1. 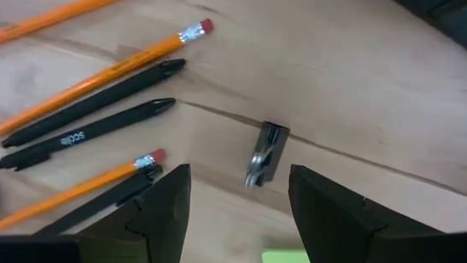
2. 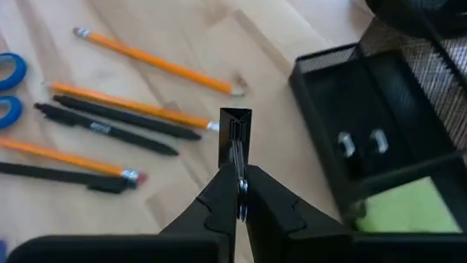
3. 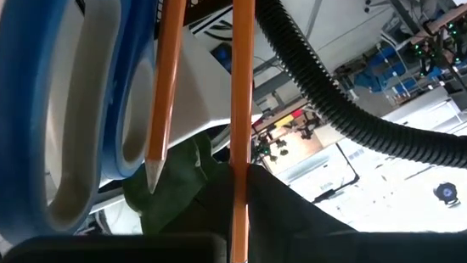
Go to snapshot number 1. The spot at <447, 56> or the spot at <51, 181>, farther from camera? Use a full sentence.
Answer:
When the spot at <447, 56> and the spot at <51, 181> are compared by camera distance, the farther is the spot at <51, 181>.
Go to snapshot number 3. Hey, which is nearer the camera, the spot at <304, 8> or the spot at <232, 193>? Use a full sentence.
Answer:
Between the spot at <304, 8> and the spot at <232, 193>, the one closer to the camera is the spot at <232, 193>.
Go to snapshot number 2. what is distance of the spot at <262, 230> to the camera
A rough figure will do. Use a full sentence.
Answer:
The camera depth at the spot at <262, 230> is 8cm.
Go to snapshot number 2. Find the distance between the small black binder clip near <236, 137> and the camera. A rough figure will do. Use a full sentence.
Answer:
The distance from the camera to the small black binder clip near <236, 137> is 11cm.
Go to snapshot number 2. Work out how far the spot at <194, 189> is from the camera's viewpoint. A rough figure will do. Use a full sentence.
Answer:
The spot at <194, 189> appears at a camera distance of 23cm.
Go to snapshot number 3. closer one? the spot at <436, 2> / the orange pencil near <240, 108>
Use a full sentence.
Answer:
Of the spot at <436, 2> and the orange pencil near <240, 108>, the camera is closer to the orange pencil near <240, 108>.
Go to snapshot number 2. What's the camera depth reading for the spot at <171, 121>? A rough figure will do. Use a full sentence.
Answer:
The range from the camera to the spot at <171, 121> is 24cm.
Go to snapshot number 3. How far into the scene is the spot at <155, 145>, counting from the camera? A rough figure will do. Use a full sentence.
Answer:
Seen from the camera, the spot at <155, 145> lies at a depth of 9cm.
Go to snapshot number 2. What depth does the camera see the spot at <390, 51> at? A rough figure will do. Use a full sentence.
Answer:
Looking through the camera, the spot at <390, 51> is about 26cm away.
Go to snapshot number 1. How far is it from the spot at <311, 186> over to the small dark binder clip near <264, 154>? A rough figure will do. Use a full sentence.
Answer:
Measured in 3D, the distance from the spot at <311, 186> to the small dark binder clip near <264, 154> is 7cm.
